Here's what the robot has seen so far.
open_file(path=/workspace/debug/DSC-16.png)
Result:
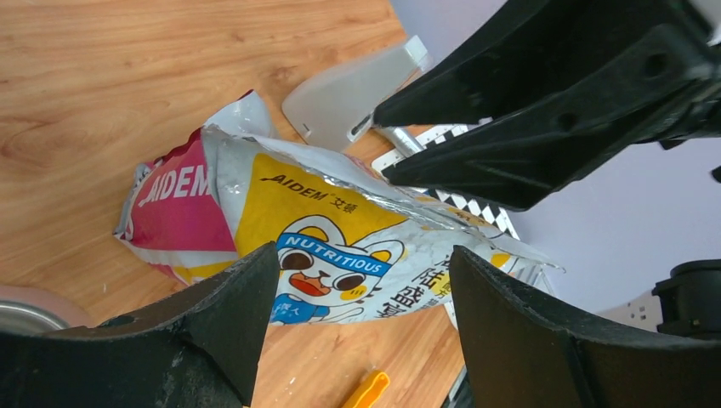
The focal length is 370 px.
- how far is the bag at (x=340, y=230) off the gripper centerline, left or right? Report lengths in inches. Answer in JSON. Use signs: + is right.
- {"right_in": -0.6}
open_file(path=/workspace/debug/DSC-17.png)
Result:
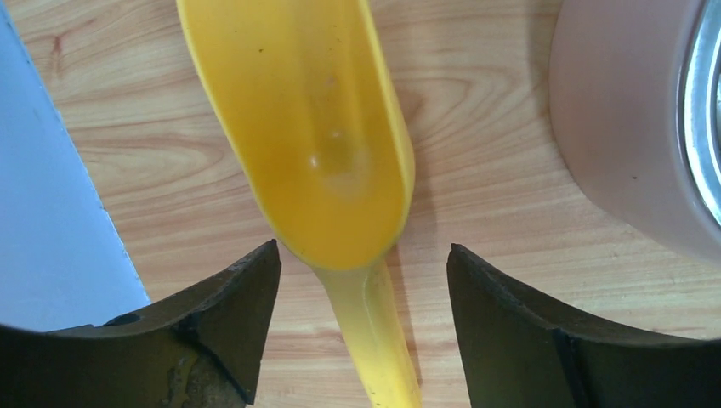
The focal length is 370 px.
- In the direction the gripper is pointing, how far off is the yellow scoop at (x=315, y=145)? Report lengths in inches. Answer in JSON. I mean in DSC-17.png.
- {"estimate_in": 0.5}
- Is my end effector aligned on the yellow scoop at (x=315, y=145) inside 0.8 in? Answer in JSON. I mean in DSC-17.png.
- {"estimate": false}
